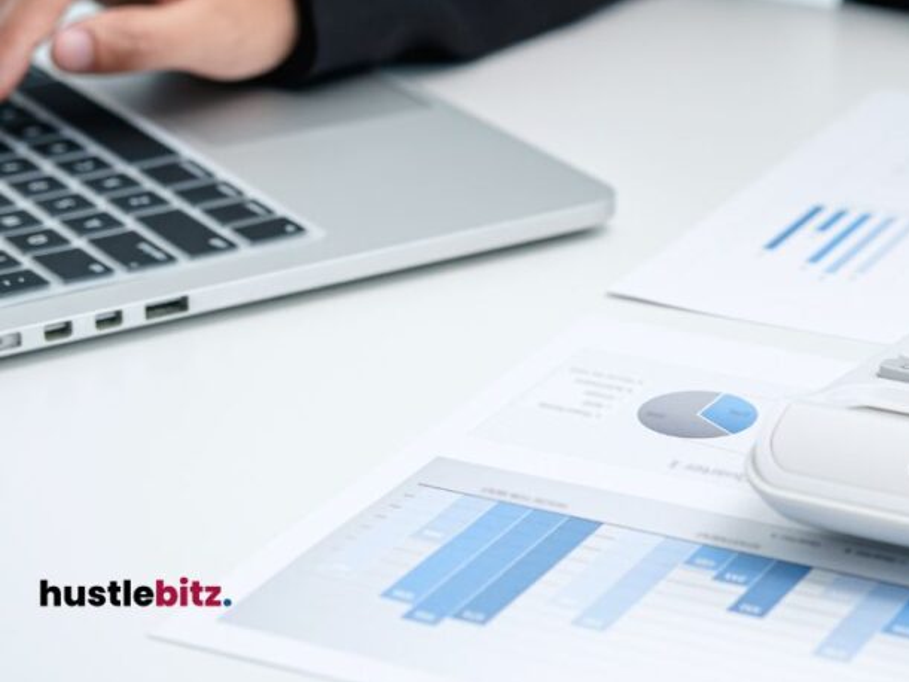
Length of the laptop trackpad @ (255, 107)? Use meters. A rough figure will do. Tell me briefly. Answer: The longest measurement of the laptop trackpad @ (255, 107) is around 0.11 m.
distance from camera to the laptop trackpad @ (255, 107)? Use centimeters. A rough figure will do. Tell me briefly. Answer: The laptop trackpad @ (255, 107) has a depth from the camera of 97 cm.
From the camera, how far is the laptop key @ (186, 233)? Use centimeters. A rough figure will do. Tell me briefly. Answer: In camera coordinates, the laptop key @ (186, 233) has a depth of 85 cm.
